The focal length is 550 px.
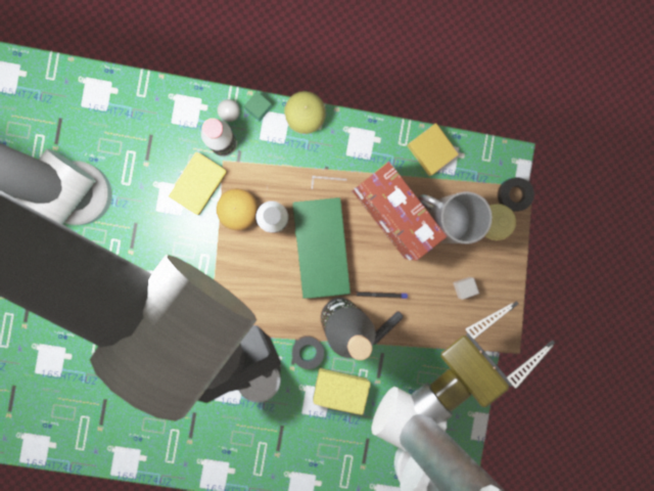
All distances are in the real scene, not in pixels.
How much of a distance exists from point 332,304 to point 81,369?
0.479 m

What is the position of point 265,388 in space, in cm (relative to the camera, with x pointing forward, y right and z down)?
(92.8, -10.4, 23.9)

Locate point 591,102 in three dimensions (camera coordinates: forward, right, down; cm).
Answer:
(200.7, 95.9, -51.7)

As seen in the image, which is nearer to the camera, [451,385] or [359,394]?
[451,385]

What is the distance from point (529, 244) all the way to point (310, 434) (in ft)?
4.175

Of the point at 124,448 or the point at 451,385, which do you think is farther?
the point at 124,448

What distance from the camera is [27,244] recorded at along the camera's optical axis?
0.380 meters

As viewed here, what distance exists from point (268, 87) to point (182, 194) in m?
1.044

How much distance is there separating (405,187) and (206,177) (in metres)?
0.355

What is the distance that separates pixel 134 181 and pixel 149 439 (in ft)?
1.565

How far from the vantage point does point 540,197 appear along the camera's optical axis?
6.554 ft

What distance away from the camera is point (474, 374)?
0.933 metres

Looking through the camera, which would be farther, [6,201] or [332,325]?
[332,325]

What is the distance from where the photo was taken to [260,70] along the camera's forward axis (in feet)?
6.327

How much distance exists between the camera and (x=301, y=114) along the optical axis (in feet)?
3.183

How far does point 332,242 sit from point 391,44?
1.202 meters

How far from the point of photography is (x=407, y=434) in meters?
0.903

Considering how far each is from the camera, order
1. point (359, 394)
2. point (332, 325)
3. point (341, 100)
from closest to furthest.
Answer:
1. point (332, 325)
2. point (359, 394)
3. point (341, 100)

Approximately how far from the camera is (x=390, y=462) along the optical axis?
105.4 centimetres

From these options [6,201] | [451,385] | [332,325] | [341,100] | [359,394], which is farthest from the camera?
[341,100]

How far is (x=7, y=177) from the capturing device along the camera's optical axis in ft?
2.425

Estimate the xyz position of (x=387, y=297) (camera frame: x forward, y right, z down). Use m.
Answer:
(1.042, 0.115, 0.097)

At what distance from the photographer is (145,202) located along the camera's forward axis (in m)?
1.020
